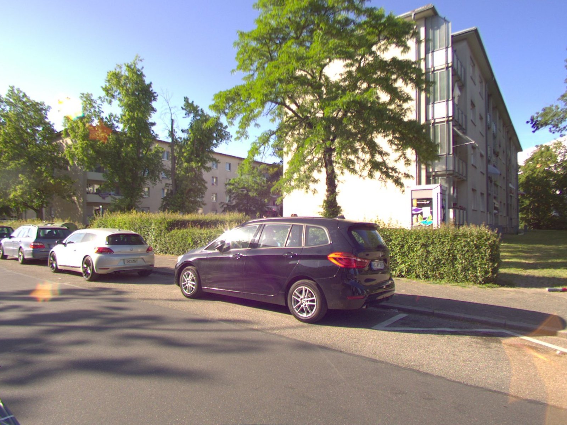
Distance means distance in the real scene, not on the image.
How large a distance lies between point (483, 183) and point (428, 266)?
19587 mm

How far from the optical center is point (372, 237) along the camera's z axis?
20.5 ft

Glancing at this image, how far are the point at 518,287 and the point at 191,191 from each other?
32556mm

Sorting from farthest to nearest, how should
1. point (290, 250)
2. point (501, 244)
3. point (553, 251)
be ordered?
point (553, 251)
point (501, 244)
point (290, 250)

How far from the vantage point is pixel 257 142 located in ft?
51.1

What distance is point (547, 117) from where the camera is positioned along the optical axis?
33.5 m

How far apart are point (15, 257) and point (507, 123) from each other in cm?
4443

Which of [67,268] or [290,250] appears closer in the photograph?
[290,250]

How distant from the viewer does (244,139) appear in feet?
57.4

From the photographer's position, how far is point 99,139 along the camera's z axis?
36.3 meters

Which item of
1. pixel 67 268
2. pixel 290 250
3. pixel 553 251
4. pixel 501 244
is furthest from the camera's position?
pixel 553 251

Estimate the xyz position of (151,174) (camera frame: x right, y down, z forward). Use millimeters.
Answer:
(-16259, -4534, 42382)

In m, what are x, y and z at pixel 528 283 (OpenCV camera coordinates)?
(5.53, 1.56, 8.45)

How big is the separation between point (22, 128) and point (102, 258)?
45.3 metres

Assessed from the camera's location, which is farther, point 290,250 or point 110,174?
point 110,174

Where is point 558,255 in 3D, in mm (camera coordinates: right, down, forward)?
(9470, 1453, 12960)

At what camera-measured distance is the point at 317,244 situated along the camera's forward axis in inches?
215

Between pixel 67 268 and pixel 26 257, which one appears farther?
pixel 26 257

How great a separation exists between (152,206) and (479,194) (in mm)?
40463

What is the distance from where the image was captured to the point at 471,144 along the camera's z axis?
21833 millimetres

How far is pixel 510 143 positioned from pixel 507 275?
43525mm

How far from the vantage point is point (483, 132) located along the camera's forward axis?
26529 mm

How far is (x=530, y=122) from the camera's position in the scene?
34.6 meters
